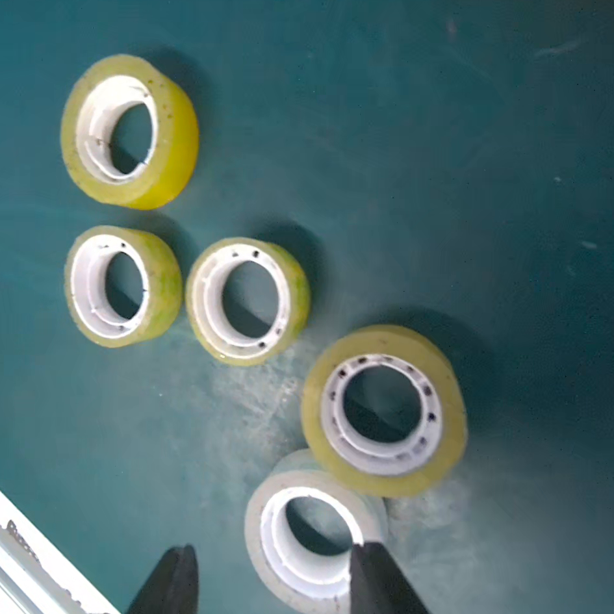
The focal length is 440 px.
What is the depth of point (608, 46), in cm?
12.0
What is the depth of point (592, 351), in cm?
12.8
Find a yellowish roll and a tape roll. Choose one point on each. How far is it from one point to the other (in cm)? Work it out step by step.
Yellowish roll: pixel (105, 242), depth ~ 16.7 cm
Tape roll: pixel (123, 82), depth ~ 15.8 cm
Gap across the image ~ 5.3 cm
Depth gap = 16.7 - 15.8 = 0.9 cm
Distance = sqrt(gap across the image**2 + depth gap**2) = sqrt(5.3**2 + 0.9**2) = 5.4 cm
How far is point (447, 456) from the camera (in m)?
0.128
